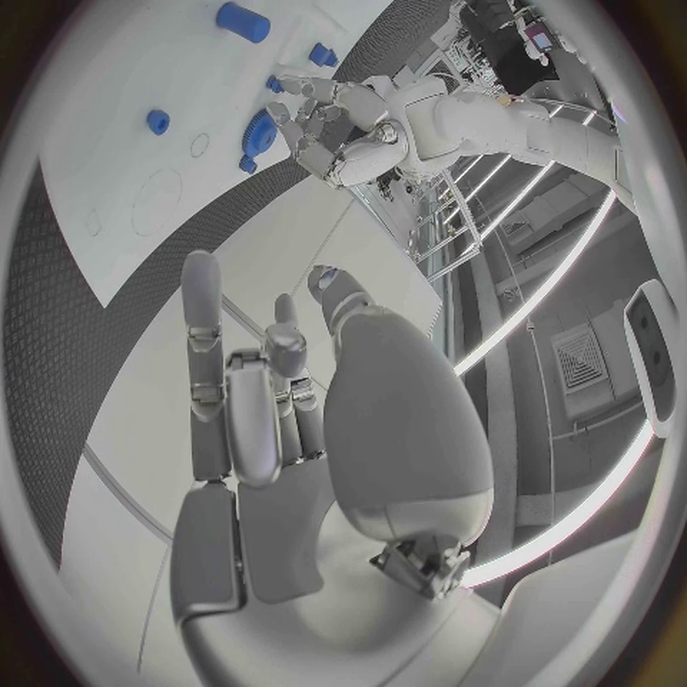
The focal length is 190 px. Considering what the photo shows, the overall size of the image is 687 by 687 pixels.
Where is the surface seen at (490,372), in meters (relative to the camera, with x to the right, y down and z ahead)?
(1.677, 0.266, 1.717)

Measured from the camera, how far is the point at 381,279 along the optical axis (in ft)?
3.888

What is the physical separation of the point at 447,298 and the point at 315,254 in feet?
6.542

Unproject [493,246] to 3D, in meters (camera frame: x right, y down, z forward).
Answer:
(2.299, -1.134, 2.160)

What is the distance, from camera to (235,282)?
0.965m

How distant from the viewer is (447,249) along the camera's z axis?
8.344ft

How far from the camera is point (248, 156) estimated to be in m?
0.206

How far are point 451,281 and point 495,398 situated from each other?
1403 millimetres

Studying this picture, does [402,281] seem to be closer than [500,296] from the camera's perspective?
Yes

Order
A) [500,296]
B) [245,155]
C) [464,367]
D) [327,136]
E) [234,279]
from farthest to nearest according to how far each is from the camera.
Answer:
1. [500,296]
2. [464,367]
3. [234,279]
4. [327,136]
5. [245,155]

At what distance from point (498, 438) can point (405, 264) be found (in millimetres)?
1618

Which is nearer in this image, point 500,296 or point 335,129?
point 335,129

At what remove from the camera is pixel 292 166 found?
39.9 cm

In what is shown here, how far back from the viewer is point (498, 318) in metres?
1.761

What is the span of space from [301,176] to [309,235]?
0.577 meters

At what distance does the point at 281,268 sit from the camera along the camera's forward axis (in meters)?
1.060

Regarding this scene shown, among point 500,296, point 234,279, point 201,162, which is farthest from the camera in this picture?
point 500,296

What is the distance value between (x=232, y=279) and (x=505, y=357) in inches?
98.21

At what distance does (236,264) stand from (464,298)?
8.880ft

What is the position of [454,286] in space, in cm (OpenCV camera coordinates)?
(163.3, -62.2, 235.7)

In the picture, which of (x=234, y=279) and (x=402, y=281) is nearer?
(x=234, y=279)

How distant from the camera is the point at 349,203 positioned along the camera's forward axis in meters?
1.096

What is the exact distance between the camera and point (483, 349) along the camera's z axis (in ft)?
3.705
